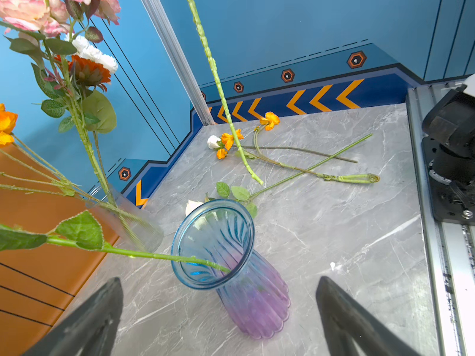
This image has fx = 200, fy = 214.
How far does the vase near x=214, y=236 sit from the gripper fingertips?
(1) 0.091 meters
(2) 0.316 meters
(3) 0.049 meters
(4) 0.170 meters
(4) 0.170 meters
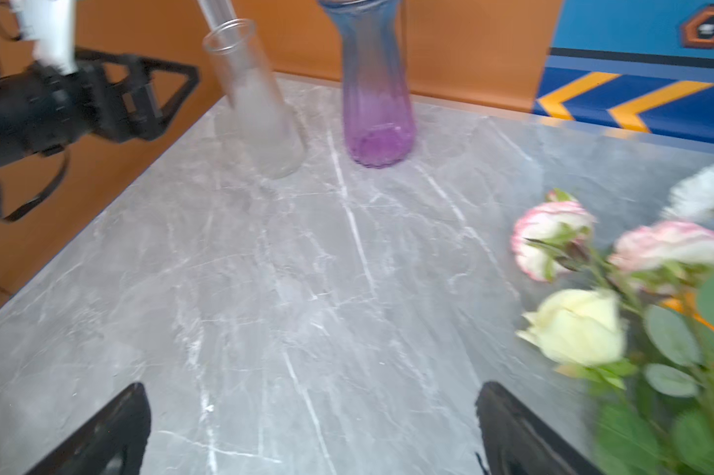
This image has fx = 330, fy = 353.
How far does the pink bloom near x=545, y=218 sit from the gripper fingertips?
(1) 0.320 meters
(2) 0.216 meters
(1) 0.320 meters
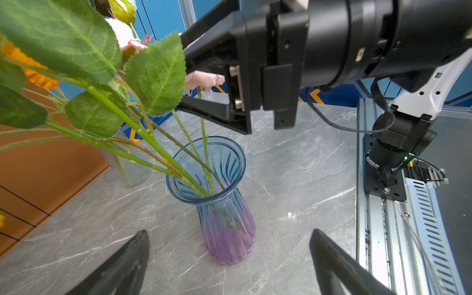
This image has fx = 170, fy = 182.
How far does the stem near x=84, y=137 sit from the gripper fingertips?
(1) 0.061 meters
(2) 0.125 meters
(2) 0.125 meters
